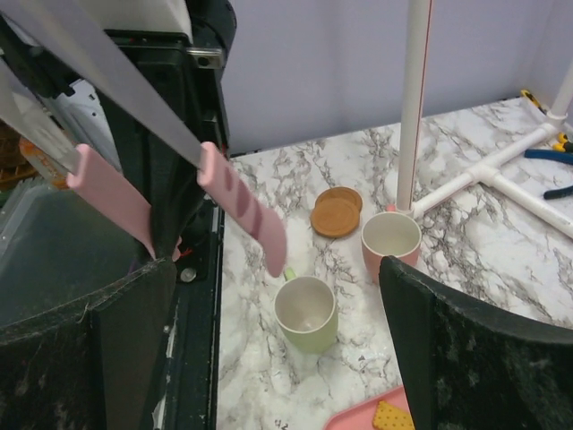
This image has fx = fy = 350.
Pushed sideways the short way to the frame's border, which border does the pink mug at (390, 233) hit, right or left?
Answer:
Right
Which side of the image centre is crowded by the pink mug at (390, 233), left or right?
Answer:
Right
